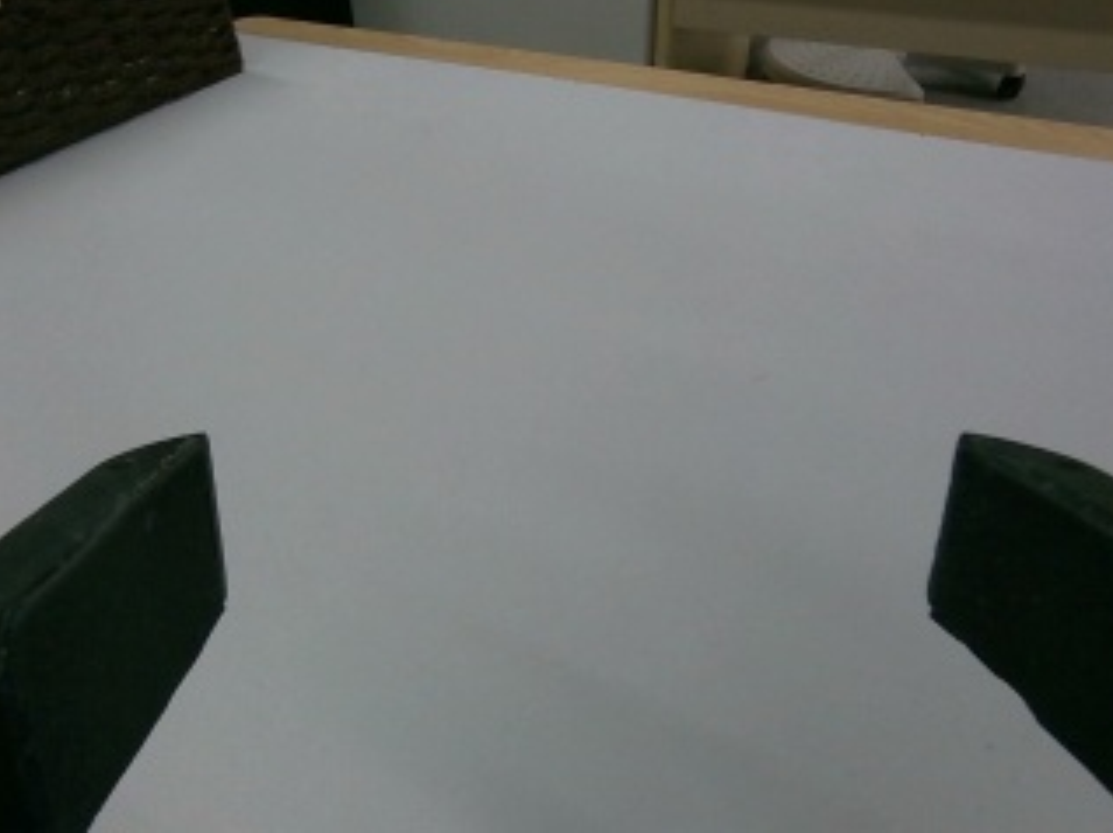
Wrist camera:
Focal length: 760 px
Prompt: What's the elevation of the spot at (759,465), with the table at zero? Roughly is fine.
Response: 0 centimetres.

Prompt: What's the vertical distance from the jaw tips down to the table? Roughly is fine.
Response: 9 centimetres.

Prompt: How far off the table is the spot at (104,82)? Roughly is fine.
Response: 3 centimetres.

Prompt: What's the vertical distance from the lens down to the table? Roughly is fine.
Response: 17 centimetres.

